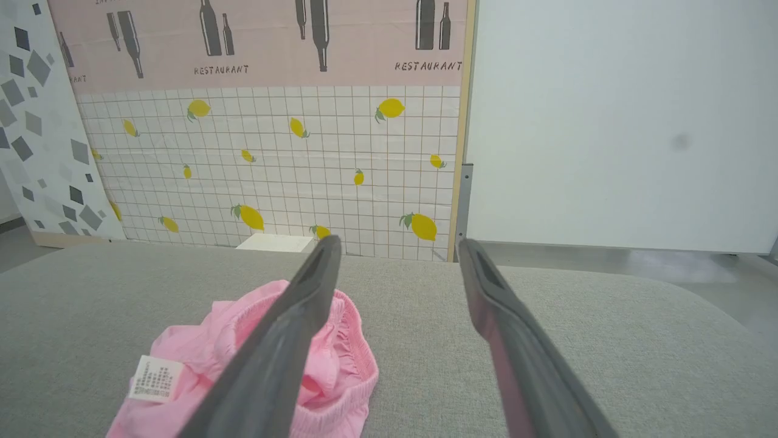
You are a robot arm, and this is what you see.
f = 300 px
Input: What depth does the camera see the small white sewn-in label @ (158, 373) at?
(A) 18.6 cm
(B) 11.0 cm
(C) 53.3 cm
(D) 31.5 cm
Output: (A) 18.6 cm
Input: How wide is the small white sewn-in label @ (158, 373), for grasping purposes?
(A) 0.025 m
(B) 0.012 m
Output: (A) 0.025 m
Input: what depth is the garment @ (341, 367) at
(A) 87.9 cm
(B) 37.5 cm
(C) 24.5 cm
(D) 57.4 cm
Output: (C) 24.5 cm
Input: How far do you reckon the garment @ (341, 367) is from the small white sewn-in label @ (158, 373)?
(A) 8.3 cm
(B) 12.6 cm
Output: (B) 12.6 cm
